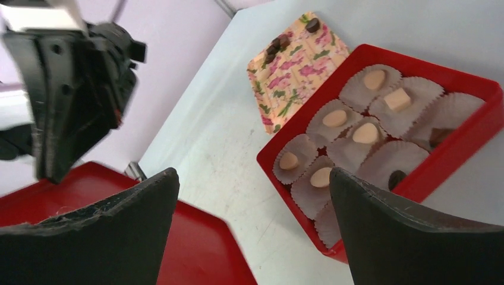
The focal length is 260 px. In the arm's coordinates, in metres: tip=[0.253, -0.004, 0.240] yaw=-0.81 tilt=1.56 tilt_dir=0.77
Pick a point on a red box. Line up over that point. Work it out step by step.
Red box: pixel (484, 124)
Spot straight below the gripper: (383, 258)
Error right in the picture: about 0.142 m
Error up in the picture: about 0.093 m
Picture right, in the arm's axes = (cos(yaw), sin(yaw)) = (cos(-0.81), sin(-0.81)) = (0.689, -0.724)
Picture up, in the arm's axes = (-sin(yaw), cos(yaw)) = (0.724, 0.689)
Move = error right * picture right + error up * picture up = 0.142 * (0.689, -0.724) + 0.093 * (0.724, 0.689) = (0.165, -0.039) m
Target = tip + move = (0.253, -0.004) + (0.165, -0.039) = (0.418, -0.043) m
Distance to move = sqrt(0.165^2 + (-0.039)^2) = 0.170 m
Lined up before moving (within 0.02 m)? 0.170 >= 0.02, so no
